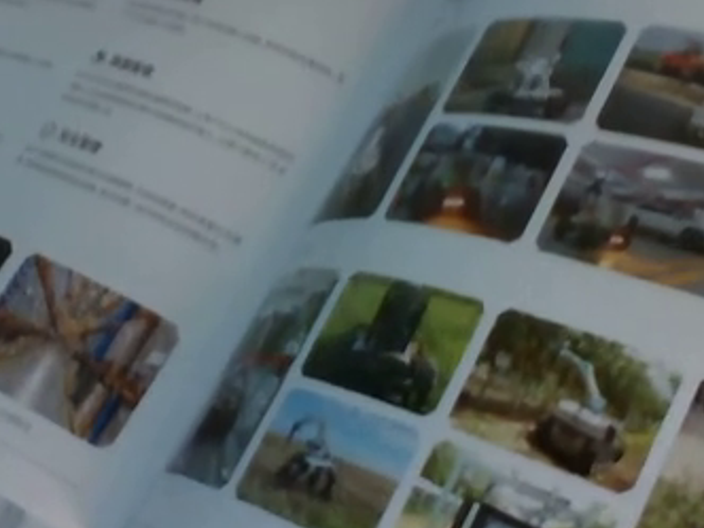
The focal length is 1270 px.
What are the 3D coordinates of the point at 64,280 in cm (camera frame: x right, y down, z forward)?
(-8.0, 0.5, 35.1)

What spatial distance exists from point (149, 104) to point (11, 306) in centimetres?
7.1

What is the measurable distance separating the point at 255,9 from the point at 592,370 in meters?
0.174

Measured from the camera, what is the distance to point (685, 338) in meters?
0.243

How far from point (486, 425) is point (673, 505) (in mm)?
39

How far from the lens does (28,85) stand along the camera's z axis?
15.24 inches

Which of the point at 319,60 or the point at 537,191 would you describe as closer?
the point at 537,191

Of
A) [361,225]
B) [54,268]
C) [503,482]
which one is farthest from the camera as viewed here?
[54,268]

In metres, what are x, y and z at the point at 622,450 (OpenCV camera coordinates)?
(0.050, 0.034, 0.238)

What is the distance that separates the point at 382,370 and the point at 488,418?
0.027m

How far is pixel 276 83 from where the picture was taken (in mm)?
361

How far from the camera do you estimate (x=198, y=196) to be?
1.150ft

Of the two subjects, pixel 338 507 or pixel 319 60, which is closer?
pixel 338 507

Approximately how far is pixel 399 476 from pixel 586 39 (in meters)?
0.106

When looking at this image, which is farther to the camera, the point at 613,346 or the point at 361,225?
the point at 361,225

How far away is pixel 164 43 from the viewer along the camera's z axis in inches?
14.86

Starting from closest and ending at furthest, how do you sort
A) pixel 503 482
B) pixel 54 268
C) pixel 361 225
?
pixel 503 482, pixel 361 225, pixel 54 268

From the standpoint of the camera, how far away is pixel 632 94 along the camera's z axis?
10.74 inches

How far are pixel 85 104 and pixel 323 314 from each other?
13.0 cm

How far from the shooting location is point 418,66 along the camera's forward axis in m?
0.340

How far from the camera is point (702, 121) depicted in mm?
262

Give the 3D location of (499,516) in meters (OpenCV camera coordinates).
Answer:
(0.028, 0.048, 0.242)

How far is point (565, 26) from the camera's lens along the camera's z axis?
0.292m
